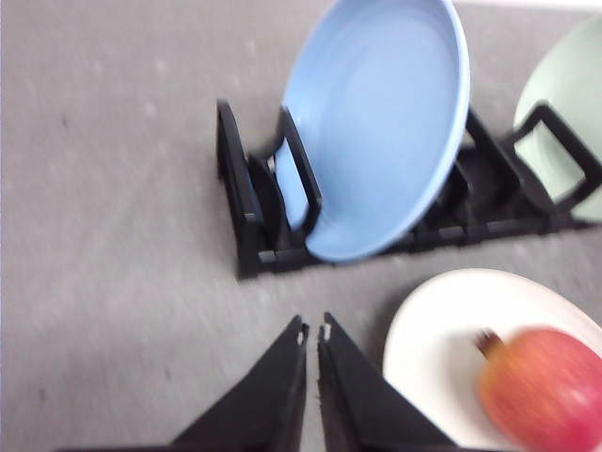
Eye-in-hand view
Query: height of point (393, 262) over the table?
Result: 0.0 inches
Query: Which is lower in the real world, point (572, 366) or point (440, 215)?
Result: point (440, 215)
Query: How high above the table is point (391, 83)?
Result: 5.1 inches
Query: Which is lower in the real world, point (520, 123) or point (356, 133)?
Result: point (520, 123)
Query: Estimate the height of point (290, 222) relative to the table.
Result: 0.9 inches
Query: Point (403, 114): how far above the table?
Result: 4.9 inches
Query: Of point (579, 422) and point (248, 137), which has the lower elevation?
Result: point (248, 137)
